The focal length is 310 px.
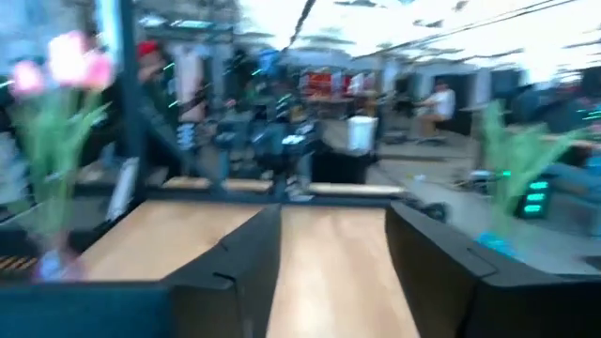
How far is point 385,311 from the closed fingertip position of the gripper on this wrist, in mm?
413

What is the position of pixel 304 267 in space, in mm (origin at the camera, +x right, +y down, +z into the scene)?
(12, 182, 557)

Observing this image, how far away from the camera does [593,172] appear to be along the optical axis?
270.7cm

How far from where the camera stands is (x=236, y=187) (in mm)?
934

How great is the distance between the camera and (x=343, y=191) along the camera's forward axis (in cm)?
97.5

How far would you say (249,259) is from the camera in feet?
0.231

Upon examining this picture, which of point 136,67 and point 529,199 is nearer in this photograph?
point 136,67

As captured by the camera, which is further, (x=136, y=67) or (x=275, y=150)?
(x=136, y=67)

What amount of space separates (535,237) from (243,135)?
121.83 inches

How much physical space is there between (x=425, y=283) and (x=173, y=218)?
28.59 inches

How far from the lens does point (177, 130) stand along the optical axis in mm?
2199

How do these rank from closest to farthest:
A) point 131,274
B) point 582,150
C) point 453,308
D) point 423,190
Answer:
1. point 453,308
2. point 131,274
3. point 582,150
4. point 423,190

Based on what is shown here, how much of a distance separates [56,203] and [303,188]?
0.582 m

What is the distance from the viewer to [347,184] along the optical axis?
2.926 m

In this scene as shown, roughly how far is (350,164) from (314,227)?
2226 millimetres

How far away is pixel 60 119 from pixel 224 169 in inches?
71.22

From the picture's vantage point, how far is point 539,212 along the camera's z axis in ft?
9.984

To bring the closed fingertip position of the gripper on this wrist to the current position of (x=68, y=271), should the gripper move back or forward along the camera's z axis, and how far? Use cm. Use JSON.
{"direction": "forward", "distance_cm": 30.8}

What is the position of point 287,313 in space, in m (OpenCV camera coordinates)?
(-0.015, 0.211, 0.440)

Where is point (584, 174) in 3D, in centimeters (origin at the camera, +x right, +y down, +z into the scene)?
(259.3, 6.5, 274.8)

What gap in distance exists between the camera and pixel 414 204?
0.834 m

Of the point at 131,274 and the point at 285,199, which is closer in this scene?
the point at 131,274

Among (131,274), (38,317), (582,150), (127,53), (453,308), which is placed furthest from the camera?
(582,150)

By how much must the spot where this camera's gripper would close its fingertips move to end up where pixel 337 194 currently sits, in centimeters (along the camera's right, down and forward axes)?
(10.4, 6.2, 78.5)

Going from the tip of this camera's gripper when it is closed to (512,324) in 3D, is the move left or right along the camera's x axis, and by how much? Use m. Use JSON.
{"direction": "right", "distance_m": 0.027}

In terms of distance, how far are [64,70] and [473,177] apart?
4.501m

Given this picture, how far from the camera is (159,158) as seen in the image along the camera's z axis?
2.764 feet
